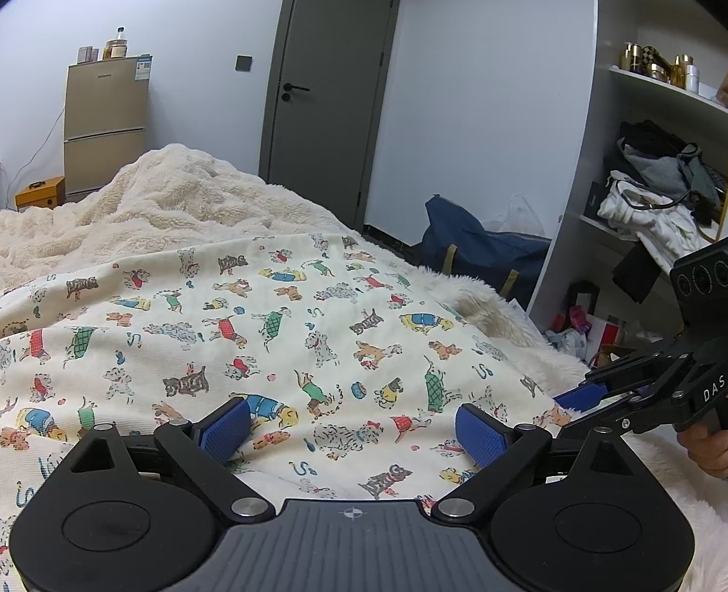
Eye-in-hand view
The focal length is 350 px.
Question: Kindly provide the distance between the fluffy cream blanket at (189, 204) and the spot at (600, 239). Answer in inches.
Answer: ~53.4 inches

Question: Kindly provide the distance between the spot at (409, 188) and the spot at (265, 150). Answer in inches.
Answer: ~39.3 inches

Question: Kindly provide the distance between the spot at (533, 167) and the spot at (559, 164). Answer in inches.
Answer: ~6.1 inches

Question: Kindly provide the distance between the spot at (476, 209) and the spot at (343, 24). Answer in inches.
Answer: ~61.3 inches

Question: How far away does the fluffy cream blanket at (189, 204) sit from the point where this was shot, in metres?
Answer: It's about 0.504 metres away.

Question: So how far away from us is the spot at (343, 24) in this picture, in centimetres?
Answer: Maybe 185.2 centimetres.

